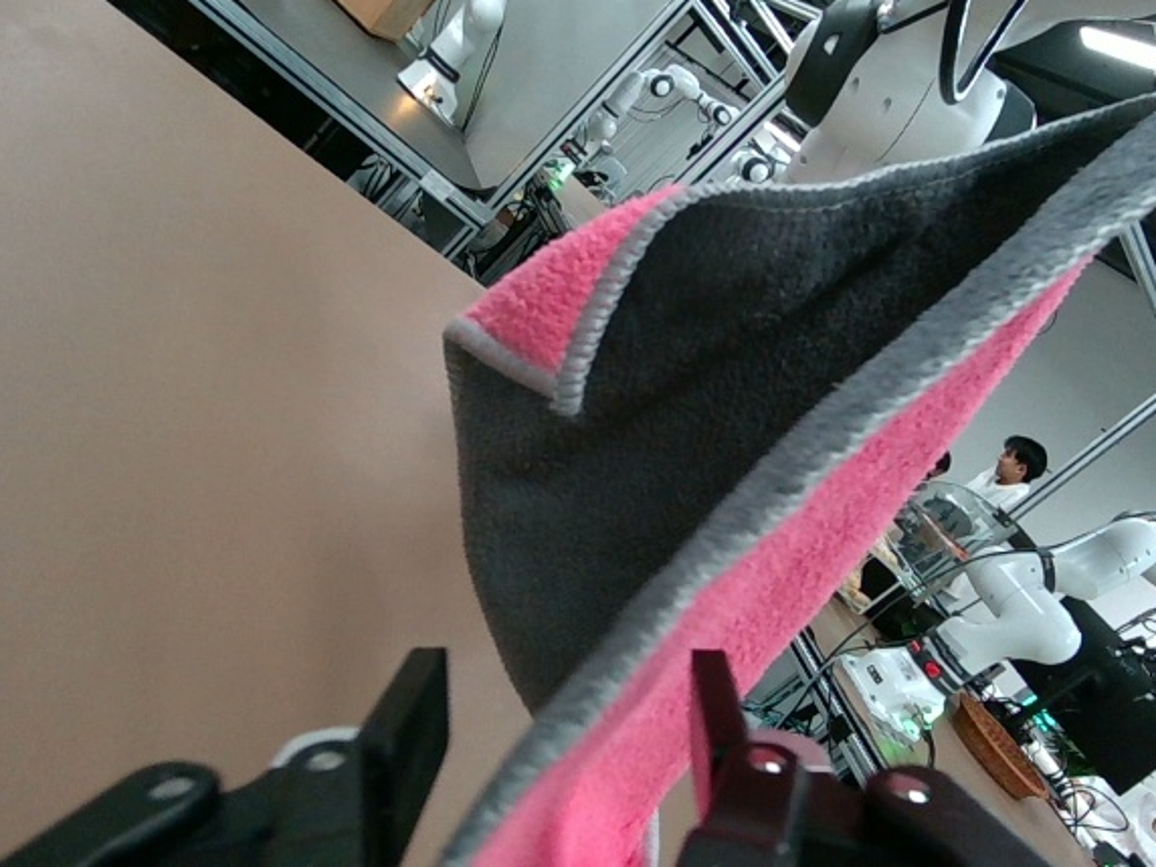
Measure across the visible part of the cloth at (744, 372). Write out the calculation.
Physical size ~ 10.4 cm
Endpoints: (580, 231), (899, 504)
Apparent size = sqrt((899 - 580)**2 + (504 - 231)**2) = 420 px
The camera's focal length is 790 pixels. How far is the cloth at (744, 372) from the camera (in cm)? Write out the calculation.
Depth = focal length * physical size / apparent size = 790 * 10.4 / 420 = 19.6 cm
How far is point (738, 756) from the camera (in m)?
0.116
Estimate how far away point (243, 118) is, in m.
1.263
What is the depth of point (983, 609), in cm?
157.4
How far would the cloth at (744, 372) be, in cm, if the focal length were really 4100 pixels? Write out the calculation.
Depth = focal length * physical size / apparent size = 4100 * 10.4 / 420 = 101.5 cm
